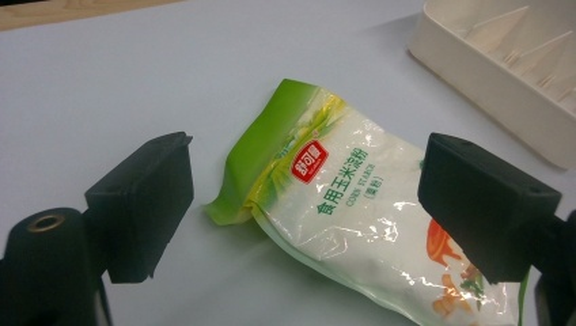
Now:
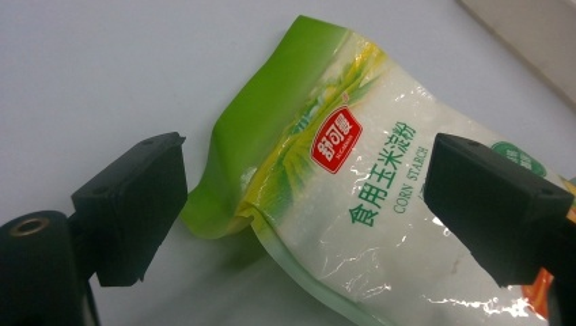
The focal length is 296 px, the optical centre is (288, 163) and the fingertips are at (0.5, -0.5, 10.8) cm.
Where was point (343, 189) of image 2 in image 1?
[313, 193]
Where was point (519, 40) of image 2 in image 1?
[457, 81]
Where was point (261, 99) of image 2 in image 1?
[257, 138]
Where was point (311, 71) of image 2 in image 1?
[291, 117]
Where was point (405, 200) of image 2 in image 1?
[354, 198]
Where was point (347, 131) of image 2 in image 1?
[317, 156]
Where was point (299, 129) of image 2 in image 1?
[282, 155]
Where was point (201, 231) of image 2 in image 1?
[220, 219]
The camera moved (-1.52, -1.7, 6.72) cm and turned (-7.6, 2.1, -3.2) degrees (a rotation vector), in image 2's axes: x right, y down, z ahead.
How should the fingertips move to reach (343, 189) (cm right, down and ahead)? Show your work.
Match in image 1: (313, 193)
Lens distortion: small
With the camera's turn undone = (313, 193) rotated by (7.6, -2.1, 3.2) degrees = (301, 155)
Parallax in x = 301 - 343 = -42 px
Pixels from centre = 301 - 288 = 13 px
Depth = (focal length * move right - pixels from centre * move ahead) / parallax = (296 * (-1.52) - 13 * 6.72) / (-42) = (-449.92 - 87.36) / (-42) = -537.28 / (-42) = 12.8 cm
Right of the camera = (x - centre x) * depth / focal length = (343 - 288) * 12.8 / 296 = 2.4 cm
Down from the camera = (y - centre y) * depth / focal length = (189 - 163) * 12.8 / 296 = 1.1 cm
From the fingertips = (right, down, depth) - fingertips = (2.4, 1.1, 12.8) - (0.5, -0.5, 10.8) = (1.9, 1.6, 2.0) cm
Between the fingers? no
